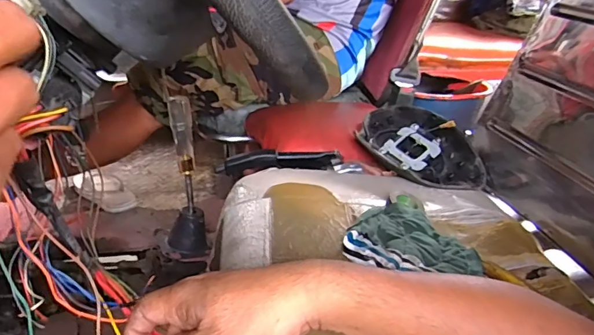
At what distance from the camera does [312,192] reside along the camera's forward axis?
64.1 centimetres

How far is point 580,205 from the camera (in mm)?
602

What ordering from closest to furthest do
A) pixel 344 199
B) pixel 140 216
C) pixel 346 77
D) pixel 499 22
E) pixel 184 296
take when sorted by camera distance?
pixel 184 296 → pixel 344 199 → pixel 346 77 → pixel 140 216 → pixel 499 22

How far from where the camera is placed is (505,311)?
33.4 cm

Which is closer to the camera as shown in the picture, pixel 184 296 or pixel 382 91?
pixel 184 296

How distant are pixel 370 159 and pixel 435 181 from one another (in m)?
0.139

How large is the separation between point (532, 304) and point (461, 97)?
2.678 ft

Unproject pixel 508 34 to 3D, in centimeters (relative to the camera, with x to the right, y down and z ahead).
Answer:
(68.2, -42.8, 142.7)

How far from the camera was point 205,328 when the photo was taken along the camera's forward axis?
301 mm

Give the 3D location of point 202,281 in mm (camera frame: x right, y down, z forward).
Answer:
(-69, 84, 326)

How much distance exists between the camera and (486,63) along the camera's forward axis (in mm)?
1240

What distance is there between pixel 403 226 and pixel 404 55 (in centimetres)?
55.5

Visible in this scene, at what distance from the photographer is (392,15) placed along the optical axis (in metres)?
1.062

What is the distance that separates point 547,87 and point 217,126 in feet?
2.122

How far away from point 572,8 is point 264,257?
0.588 metres

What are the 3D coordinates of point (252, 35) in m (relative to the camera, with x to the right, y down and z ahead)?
(-0.023, -0.068, 0.227)

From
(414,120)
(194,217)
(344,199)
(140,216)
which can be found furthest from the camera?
(140,216)

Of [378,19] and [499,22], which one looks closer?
[378,19]

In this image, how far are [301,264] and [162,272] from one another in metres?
0.649

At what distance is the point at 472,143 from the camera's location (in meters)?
0.797

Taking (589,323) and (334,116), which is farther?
(334,116)

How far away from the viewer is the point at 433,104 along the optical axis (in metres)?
1.047

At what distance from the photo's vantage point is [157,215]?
1134 millimetres
